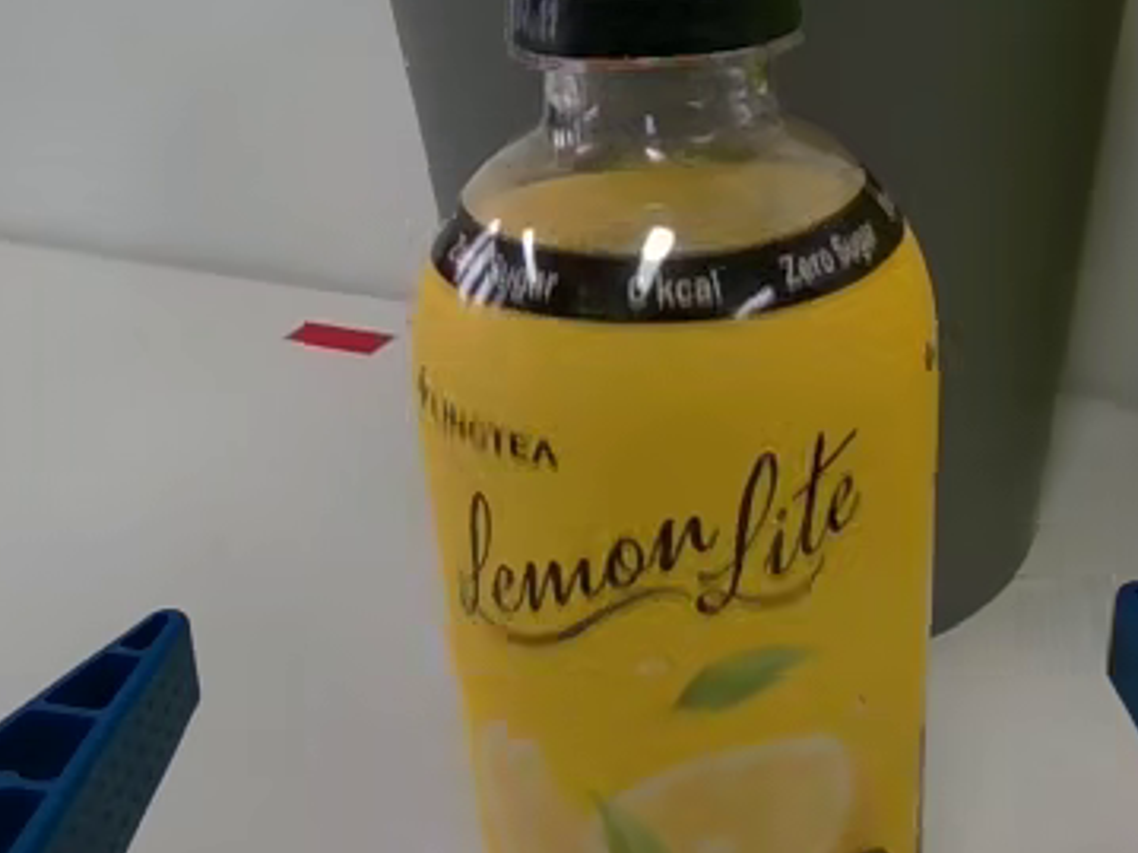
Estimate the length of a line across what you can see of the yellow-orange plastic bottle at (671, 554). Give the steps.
Real span ≈ 5.8 cm
Endpoints: (439, 554), (933, 554)
Span in the image = 933 - 439 = 494 px
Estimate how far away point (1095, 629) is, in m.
0.322
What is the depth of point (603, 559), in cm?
12.7
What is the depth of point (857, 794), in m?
0.146
